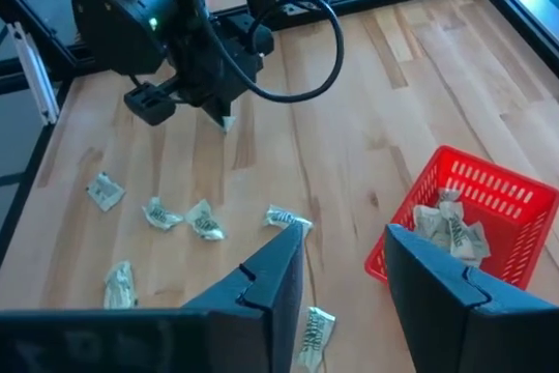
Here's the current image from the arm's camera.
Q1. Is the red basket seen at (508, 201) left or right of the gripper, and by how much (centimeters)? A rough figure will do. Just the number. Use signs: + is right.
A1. 17

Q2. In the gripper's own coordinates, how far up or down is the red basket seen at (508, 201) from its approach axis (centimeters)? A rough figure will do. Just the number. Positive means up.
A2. -7

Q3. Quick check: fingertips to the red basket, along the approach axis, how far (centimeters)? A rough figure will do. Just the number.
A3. 20

